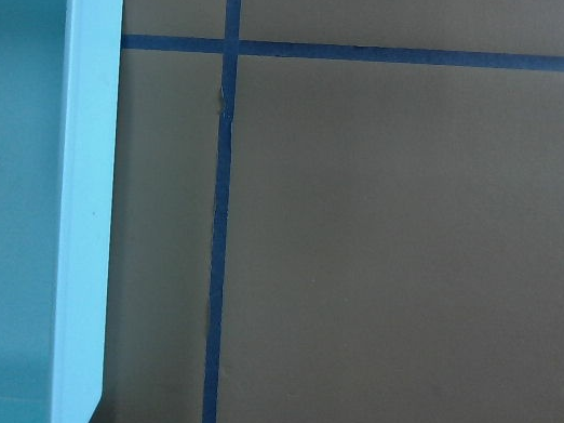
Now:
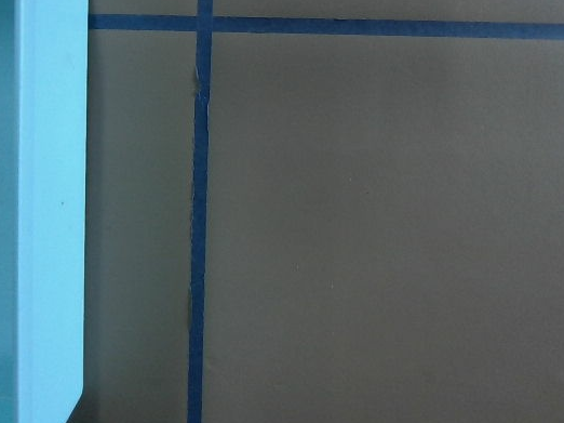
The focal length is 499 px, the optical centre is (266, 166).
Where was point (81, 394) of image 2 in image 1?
[101, 396]
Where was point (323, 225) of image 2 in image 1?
[338, 241]
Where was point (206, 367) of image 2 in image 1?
[222, 375]
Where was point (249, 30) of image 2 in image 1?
[272, 54]
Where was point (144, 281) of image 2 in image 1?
[164, 290]
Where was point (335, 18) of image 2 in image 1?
[354, 45]
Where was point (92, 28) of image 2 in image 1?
[124, 47]
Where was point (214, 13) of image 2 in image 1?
[240, 37]
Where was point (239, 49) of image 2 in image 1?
[263, 71]
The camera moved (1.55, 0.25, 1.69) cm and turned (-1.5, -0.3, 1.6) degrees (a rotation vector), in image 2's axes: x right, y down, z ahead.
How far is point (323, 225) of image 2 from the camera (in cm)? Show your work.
In image 1: (338, 241)
Lens distortion: small
With the camera's turn undone = (338, 241) rotated by (1.5, 0.3, -1.6) degrees = (342, 226)
Shift in x = 342 - 323 = 19 px
Pixels from centre = 342 - 266 = 76 px
Depth = (focal length * move right - pixels from centre * move ahead) / shift = (499 * 1.55 - 76 * 1.69) / 19 = (773.45 - 128.44) / 19 = 645.01 / 19 = 33.9 cm
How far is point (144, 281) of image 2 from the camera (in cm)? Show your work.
In image 1: (164, 290)
Lens distortion: small
With the camera's turn undone = (164, 290) rotated by (1.5, 0.3, -1.6) degrees = (171, 279)
Shift in x = 171 - 144 = 27 px
Pixels from centre = 171 - 266 = -95 px
Depth = (focal length * move right - pixels from centre * move ahead) / shift = (499 * 1.55 - (-95) * 1.69) / 27 = (773.45 - (-160.55)) / 27 = 934 / 27 = 34.6 cm
